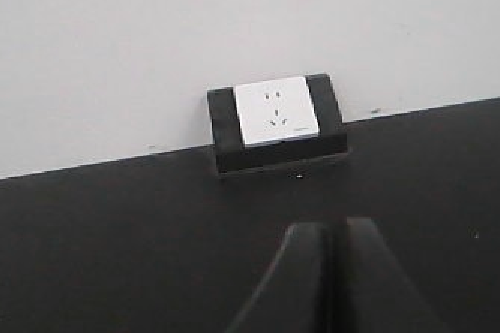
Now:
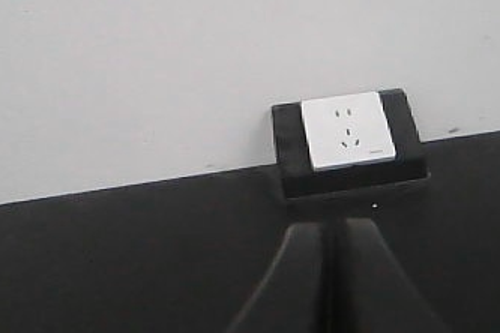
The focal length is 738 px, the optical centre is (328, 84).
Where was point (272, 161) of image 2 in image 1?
[209, 141]
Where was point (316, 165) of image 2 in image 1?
[246, 142]
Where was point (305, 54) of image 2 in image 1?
[237, 43]
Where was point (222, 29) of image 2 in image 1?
[160, 20]
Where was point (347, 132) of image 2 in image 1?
[276, 112]
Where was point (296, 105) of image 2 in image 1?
[229, 89]
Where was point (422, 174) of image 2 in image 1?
[344, 149]
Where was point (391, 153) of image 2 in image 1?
[315, 130]
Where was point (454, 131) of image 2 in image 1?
[376, 111]
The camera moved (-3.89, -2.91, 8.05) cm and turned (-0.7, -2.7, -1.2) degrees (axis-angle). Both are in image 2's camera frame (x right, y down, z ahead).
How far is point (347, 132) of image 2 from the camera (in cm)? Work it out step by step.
Match in image 1: (276, 112)
Lens distortion: small
Corrected for the turn = (276, 112) rotated by (0.7, 2.7, 1.2) degrees = (310, 102)
Parallax in x = 310 - 347 = -37 px
Pixels from centre = 310 - 328 = -18 px
Depth = (focal length * move right - pixels from centre * move ahead) / parallax = (738 * (-3.89) - (-18) * 8.05) / (-37) = (-2870.82 - (-144.9)) / (-37) = -2725.92 / (-37) = 73.7 cm
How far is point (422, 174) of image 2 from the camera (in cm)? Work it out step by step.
Match in image 1: (344, 149)
Lens distortion: small
Corrected for the turn = (344, 149) rotated by (0.7, 2.7, 1.2) degrees = (378, 141)
Parallax in x = 378 - 422 = -44 px
Pixels from centre = 378 - 328 = 50 px
Depth = (focal length * move right - pixels from centre * move ahead) / parallax = (738 * (-3.89) - 50 * 8.05) / (-44) = (-2870.82 - 402.5) / (-44) = -3273.32 / (-44) = 74.4 cm
